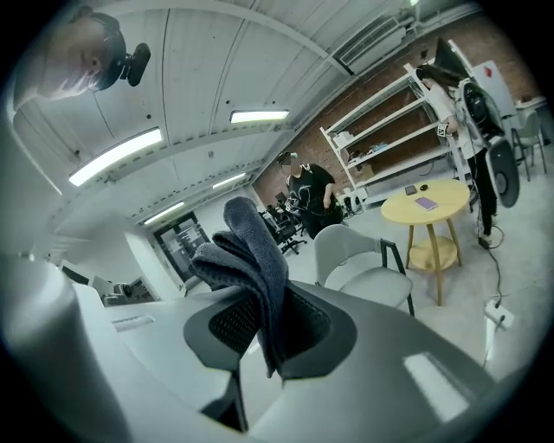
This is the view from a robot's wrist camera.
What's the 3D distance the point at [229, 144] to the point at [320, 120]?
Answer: Between the point at [229, 144] and the point at [320, 120], the distance is 2.25 m.
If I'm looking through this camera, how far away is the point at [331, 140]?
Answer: From the viewpoint of this photo, the point at [331, 140] is 2.51 m away.
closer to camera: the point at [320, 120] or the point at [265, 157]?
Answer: Out of the point at [320, 120] and the point at [265, 157], closest to the camera is the point at [320, 120].
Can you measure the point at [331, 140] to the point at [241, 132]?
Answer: The point at [241, 132] lies at a distance from the point at [331, 140] of about 1.94 m.
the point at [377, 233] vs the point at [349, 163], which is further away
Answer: Of the point at [377, 233] and the point at [349, 163], the more remote from the camera is the point at [349, 163].
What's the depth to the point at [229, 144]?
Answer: The point at [229, 144] lies at roughly 2.71 m from the camera.
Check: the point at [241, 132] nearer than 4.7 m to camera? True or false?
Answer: true
